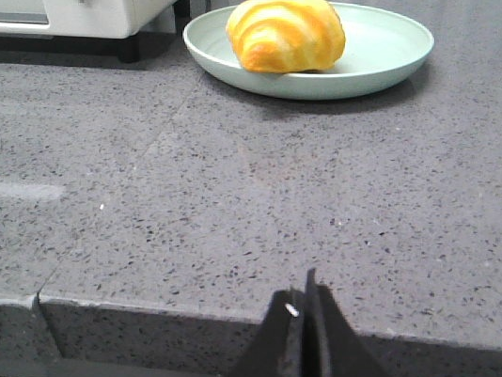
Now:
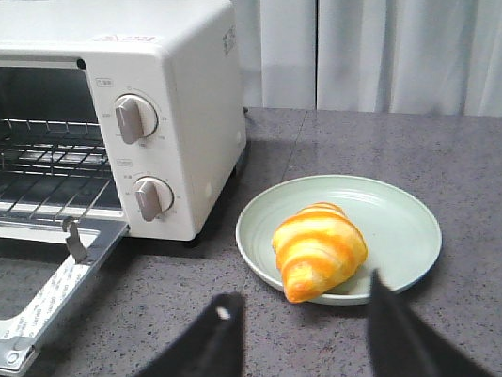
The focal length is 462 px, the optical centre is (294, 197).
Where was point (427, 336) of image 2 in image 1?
on the gripper
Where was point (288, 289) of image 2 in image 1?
[243, 55]
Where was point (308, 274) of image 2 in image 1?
[271, 36]
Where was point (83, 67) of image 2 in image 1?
out of view
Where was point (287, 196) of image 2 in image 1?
hidden
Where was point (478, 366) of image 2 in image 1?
on the gripper
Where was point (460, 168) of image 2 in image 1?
[449, 16]
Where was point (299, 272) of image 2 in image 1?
[259, 34]
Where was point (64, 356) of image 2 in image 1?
out of view
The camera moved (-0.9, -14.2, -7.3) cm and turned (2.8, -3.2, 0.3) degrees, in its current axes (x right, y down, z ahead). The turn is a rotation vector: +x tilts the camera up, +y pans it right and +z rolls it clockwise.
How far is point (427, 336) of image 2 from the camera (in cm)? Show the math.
Same point in image 1: it moves with the camera, so can't triangulate
Depth by eye ≈ 8.8 cm
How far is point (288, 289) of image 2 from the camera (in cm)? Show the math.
Same point in image 1: (243, 55)
Lens distortion: small
Without the rotation = (243, 55) rotated by (-2.8, 3.2, -0.3) degrees = (269, 80)
Parallax in y = 80 - 289 = -209 px
Pixels from centre = 80 - 197 = -117 px
Depth = (focal length × move down - pixels from centre × move ahead) / parallax = (462 × (-14.2) - (-117) × (-7.3)) / (-209) = (-6560.4 - 854.1) / (-209) = -7414.5 / (-209) = 35.5 cm
